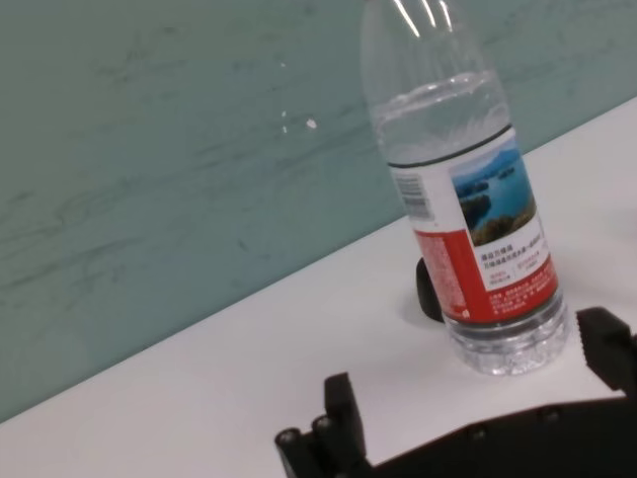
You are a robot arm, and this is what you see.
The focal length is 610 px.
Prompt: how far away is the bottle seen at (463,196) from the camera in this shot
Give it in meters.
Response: 0.281 meters

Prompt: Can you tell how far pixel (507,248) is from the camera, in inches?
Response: 11.3 inches

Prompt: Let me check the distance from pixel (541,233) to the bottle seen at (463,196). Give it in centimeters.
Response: 5.1 centimeters

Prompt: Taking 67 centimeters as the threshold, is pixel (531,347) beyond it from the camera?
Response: nope

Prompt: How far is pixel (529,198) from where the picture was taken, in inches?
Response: 11.5 inches

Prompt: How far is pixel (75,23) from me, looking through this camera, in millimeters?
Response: 483 millimeters

